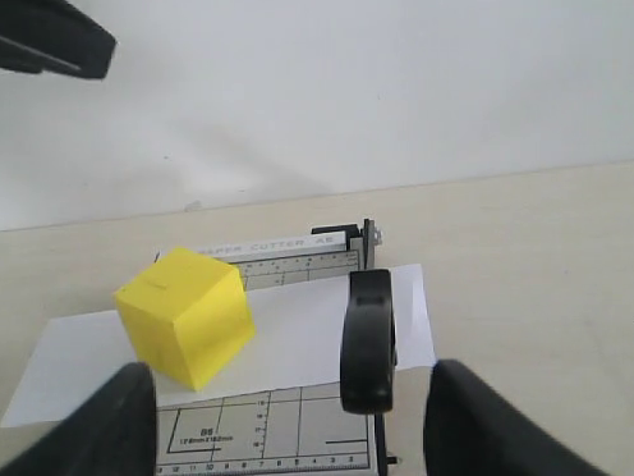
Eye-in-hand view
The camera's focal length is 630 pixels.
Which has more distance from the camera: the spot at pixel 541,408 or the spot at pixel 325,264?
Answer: spot at pixel 325,264
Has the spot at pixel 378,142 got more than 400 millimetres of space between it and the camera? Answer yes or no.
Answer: Yes
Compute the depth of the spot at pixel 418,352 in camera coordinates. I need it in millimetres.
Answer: 456
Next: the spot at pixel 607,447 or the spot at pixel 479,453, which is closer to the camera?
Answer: spot at pixel 479,453
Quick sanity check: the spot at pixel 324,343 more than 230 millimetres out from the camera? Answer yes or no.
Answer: Yes
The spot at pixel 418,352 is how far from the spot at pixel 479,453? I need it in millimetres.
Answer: 370
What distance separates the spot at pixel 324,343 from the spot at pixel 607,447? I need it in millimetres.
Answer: 177
